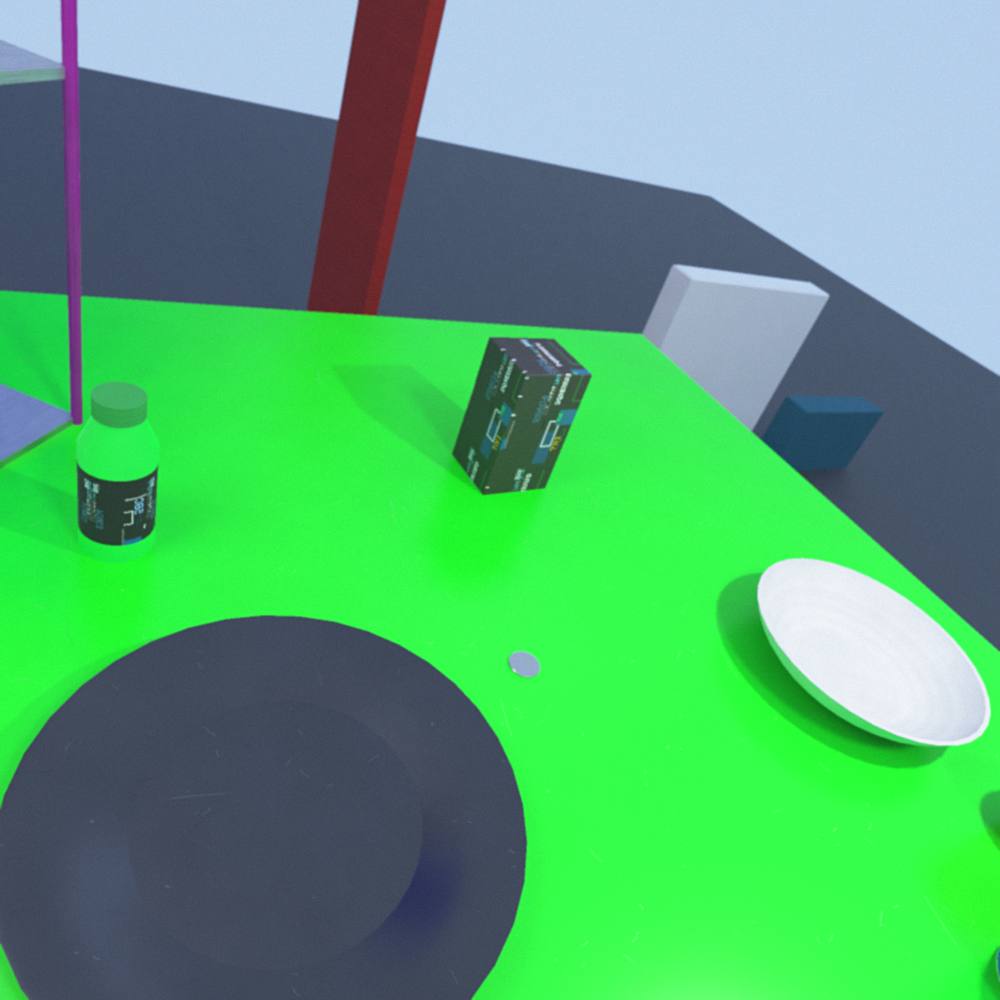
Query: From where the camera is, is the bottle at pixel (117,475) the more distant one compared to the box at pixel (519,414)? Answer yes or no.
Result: No
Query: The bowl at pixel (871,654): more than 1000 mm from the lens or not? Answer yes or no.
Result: No
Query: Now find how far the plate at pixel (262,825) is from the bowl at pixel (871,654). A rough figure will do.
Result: 515 mm
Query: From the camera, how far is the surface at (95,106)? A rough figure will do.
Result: 3356 mm
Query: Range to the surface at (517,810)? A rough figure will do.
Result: 423 mm
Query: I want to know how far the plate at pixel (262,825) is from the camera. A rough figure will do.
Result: 390 mm
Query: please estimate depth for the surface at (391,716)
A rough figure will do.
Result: 461 mm
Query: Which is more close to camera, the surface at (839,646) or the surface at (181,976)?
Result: The surface at (181,976)
